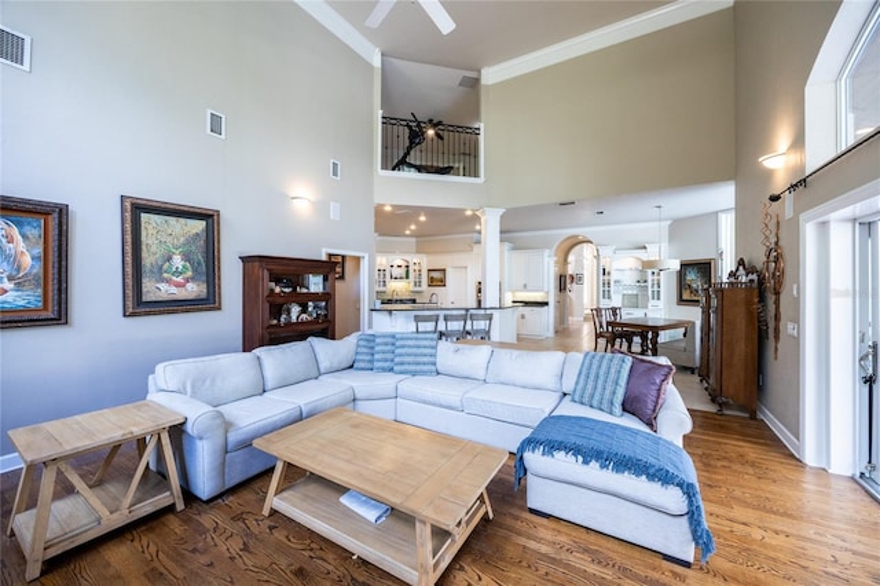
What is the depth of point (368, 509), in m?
1.915
